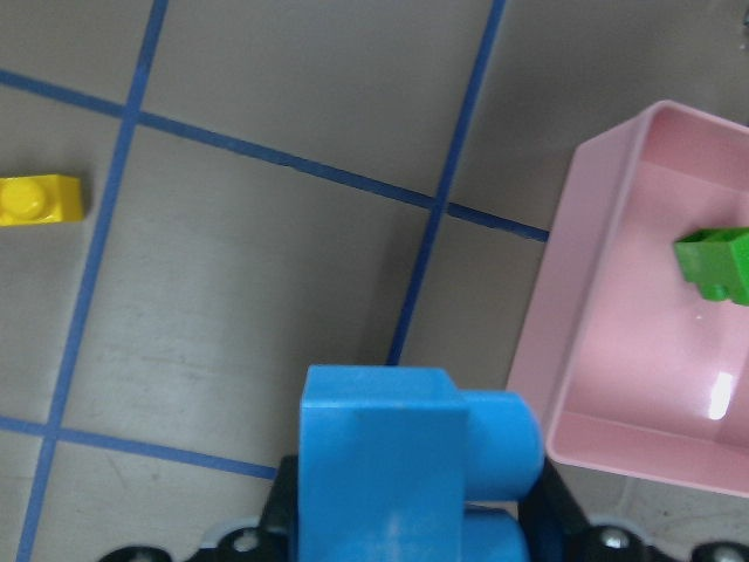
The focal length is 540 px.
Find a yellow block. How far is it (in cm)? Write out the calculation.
Location: (35, 199)
Opposite edges: (38, 175), (42, 223)
Span in the image = √((42 − 38)² + (223 − 175)²) = 48 px
True span ≈ 3.1 cm
Depth = focal length × true span / span in the image = 540 × 3.1 / 48 = 34.9 cm
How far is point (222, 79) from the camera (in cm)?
40.1
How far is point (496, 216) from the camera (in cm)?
44.2
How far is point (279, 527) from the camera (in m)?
0.116
